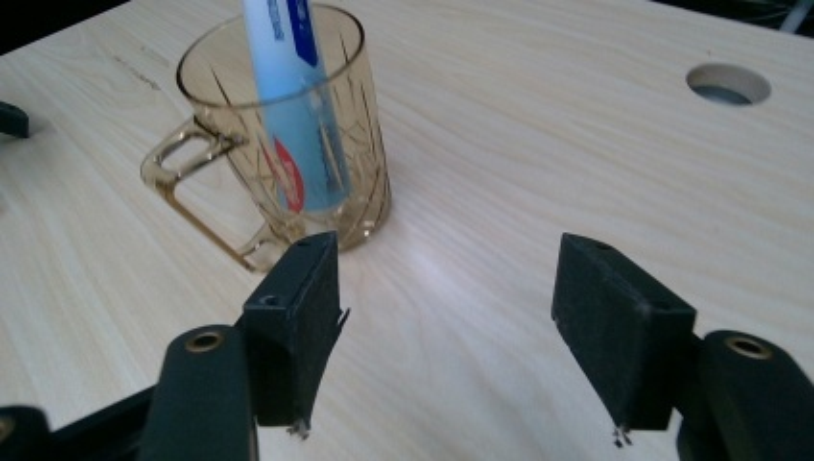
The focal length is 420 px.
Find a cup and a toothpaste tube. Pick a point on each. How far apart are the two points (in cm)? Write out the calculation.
Cup: pixel (227, 123), depth ≈ 15.5 cm
Toothpaste tube: pixel (288, 68), depth ≈ 16.3 cm
Offset across the image ≈ 3.2 cm
Depth offset = 16.3 - 15.5 = 0.8 cm
Straight-line distance = √(offset across the image² + depth offset²) = √(3.2² + 0.8²) = 3.3 cm
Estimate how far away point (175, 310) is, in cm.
21.8
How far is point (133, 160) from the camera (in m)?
0.295
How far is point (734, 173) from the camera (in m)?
0.232
